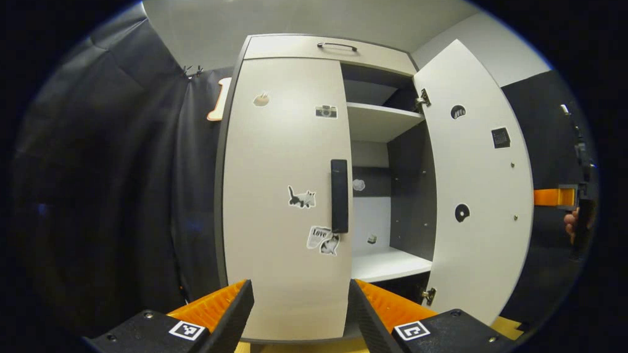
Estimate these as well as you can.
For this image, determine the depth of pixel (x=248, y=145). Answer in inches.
Roughly 14.2 inches from the viewpoint.
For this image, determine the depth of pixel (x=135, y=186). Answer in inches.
Roughly 18.8 inches from the viewpoint.
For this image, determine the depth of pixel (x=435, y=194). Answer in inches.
Roughly 16.9 inches from the viewpoint.
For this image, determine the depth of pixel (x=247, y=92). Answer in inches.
Roughly 15.0 inches from the viewpoint.
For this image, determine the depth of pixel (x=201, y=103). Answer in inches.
Roughly 31.0 inches from the viewpoint.
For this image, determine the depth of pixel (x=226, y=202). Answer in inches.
Roughly 13.3 inches from the viewpoint.
